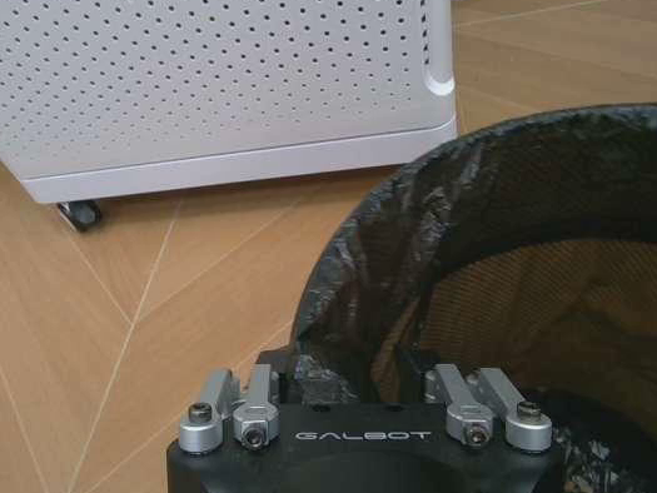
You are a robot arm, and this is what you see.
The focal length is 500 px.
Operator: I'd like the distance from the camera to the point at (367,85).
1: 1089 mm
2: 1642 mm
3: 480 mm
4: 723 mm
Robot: 3: 480 mm
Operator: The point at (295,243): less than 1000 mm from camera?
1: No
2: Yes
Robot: 2: Yes
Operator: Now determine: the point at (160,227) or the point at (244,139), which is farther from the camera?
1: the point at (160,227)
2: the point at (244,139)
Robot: 1: the point at (160,227)
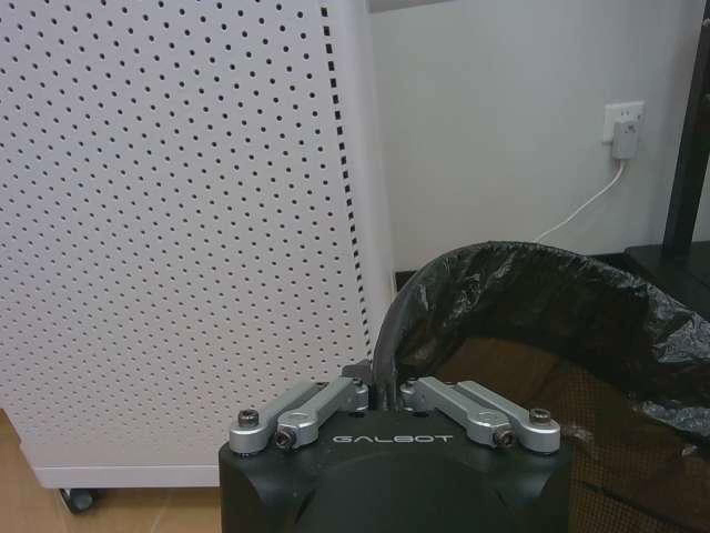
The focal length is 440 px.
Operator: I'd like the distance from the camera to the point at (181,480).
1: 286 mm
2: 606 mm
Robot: 2: 606 mm
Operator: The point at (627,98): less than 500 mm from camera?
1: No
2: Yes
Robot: 1: No
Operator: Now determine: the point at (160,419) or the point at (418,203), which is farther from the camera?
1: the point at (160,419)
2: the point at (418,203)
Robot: 2: the point at (418,203)
